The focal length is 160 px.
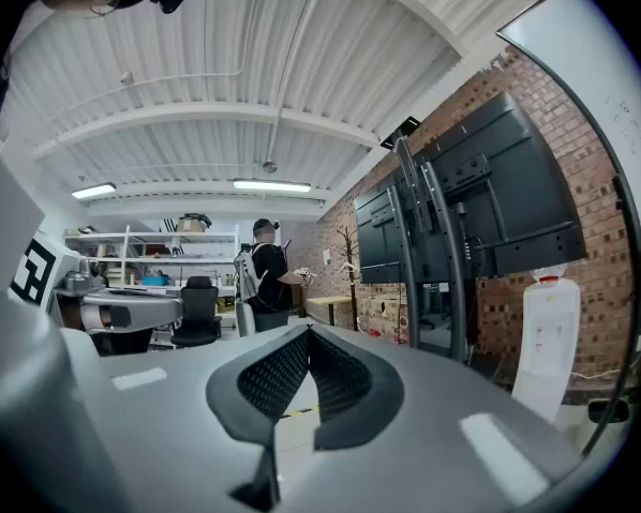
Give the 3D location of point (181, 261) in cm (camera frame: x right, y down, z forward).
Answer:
(-194.6, 9.3, 185.4)

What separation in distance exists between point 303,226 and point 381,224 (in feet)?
12.153

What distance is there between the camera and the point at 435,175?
50.2 centimetres

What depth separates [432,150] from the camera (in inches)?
22.51

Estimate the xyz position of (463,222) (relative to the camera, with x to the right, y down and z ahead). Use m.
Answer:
(0.542, -0.124, 0.494)

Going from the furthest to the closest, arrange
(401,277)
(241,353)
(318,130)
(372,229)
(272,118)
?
(318,130)
(272,118)
(372,229)
(401,277)
(241,353)

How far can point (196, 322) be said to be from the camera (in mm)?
1543

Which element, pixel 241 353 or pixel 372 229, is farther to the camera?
pixel 372 229

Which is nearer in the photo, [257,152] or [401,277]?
[401,277]

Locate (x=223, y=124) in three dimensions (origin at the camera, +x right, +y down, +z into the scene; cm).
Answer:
(-108.4, -147.8, 132.9)

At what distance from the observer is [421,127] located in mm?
1126

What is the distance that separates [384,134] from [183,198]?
11.223ft

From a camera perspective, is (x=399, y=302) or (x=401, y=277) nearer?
(x=401, y=277)

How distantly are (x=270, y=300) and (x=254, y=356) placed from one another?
110.7cm

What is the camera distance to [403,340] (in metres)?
1.057

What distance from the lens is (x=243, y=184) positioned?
1.911 meters

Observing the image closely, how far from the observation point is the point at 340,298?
2.456 m

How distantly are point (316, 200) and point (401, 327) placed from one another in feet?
9.604

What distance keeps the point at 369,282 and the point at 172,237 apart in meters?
2.644

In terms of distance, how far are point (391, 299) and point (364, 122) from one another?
1.957m

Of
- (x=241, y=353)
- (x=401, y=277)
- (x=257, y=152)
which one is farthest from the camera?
(x=257, y=152)

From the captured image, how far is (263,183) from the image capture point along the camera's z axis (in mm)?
1959

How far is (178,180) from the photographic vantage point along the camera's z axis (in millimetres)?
1980
